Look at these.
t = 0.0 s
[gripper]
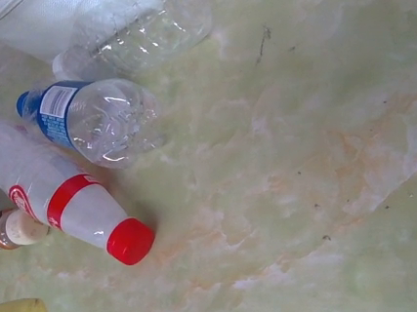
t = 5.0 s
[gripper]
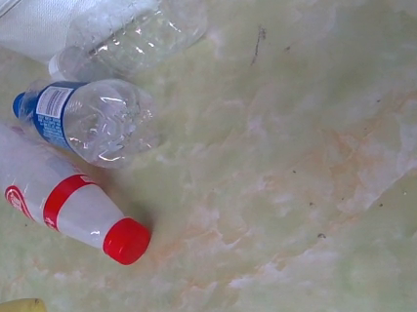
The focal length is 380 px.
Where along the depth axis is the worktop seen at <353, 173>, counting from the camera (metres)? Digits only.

0.210

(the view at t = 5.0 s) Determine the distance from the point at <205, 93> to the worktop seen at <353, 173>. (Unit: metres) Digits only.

0.123

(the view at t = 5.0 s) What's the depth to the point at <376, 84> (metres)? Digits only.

0.212

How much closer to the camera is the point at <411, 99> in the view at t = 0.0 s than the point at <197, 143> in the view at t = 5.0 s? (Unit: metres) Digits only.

0.076

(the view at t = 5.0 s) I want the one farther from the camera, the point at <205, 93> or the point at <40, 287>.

point at <40, 287>

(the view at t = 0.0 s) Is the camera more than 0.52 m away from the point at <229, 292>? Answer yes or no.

No

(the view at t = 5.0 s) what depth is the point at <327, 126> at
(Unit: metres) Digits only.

0.224

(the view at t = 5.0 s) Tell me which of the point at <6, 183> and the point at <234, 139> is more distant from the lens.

point at <6, 183>

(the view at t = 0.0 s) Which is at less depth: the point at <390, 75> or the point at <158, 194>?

point at <390, 75>

